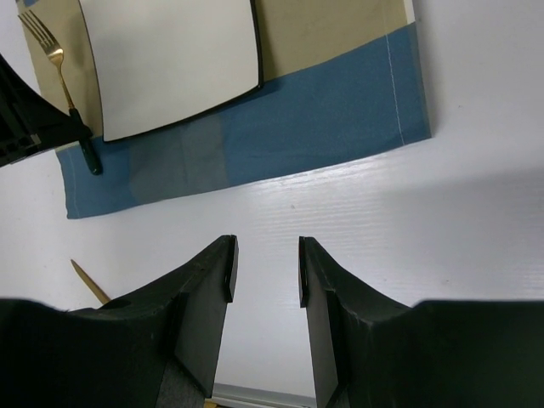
The point at (80, 293) closer than the point at (265, 159)?
Answer:
No
I'm trying to tell which is farther from the camera, the point at (460, 209) or the point at (160, 27).
Answer:
The point at (160, 27)
What's the z-distance of the point at (364, 24) from the camera? No need to be exact.
Answer:
25 centimetres
Less than 20 centimetres from the camera: is that where the point at (314, 189) is?
Answer:
No
Would you say the point at (513, 90) sits under 10 centimetres away from the camera?
Answer:
No
